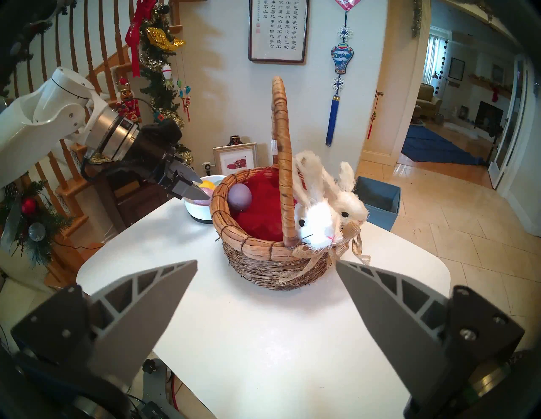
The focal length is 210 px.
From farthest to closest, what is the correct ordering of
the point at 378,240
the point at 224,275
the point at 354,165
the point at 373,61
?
the point at 354,165
the point at 373,61
the point at 378,240
the point at 224,275

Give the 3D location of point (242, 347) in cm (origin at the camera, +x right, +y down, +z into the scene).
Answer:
(-3.3, 19.0, 26.1)

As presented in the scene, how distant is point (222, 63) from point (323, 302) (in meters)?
1.475

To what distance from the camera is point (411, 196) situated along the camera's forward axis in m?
1.967

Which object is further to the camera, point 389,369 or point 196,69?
point 196,69

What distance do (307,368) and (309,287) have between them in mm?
124

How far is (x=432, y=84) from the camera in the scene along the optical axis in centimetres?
442.3

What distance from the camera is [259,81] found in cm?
131.4

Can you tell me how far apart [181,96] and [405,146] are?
3.336 m

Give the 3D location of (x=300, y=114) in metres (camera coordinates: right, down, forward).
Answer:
(0.237, -0.651, 1.414)

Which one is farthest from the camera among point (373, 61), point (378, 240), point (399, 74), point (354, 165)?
point (399, 74)

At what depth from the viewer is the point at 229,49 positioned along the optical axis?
1191mm

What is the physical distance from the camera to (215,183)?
1.731 feet

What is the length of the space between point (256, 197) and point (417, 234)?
1.684 m

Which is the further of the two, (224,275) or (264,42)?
(264,42)

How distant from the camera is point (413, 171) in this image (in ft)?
7.963

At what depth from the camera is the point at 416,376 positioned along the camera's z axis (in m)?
0.051

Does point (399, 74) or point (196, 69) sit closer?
point (196, 69)

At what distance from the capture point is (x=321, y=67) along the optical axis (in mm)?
1202

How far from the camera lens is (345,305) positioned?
310 millimetres

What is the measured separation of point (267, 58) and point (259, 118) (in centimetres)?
38.9

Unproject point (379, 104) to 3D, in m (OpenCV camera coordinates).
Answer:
(1.325, -1.209, 2.245)

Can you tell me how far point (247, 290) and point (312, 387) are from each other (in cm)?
16.6
